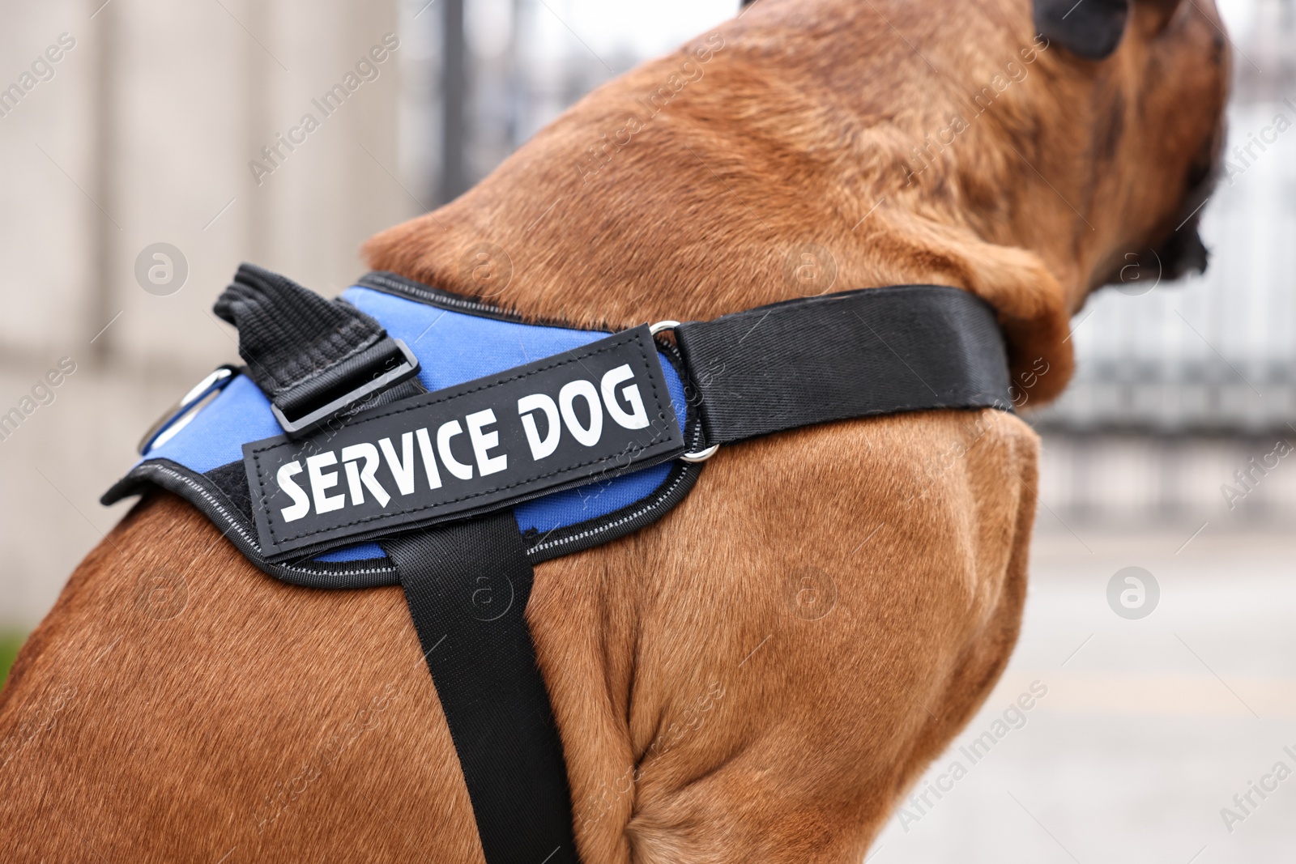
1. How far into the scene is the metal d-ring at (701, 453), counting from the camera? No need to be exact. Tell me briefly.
The metal d-ring at (701, 453) is at a depth of 0.50 m.
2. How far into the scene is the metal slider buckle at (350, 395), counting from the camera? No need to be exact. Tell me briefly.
The metal slider buckle at (350, 395) is at a depth of 0.50 m.
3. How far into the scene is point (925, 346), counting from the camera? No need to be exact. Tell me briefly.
Point (925, 346) is at a depth of 0.53 m.
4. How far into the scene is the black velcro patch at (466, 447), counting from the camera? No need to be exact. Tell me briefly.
The black velcro patch at (466, 447) is at a depth of 0.50 m.
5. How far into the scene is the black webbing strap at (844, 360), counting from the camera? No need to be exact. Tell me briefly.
The black webbing strap at (844, 360) is at a depth of 0.52 m.
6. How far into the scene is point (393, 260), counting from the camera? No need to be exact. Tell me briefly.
Point (393, 260) is at a depth of 0.56 m.
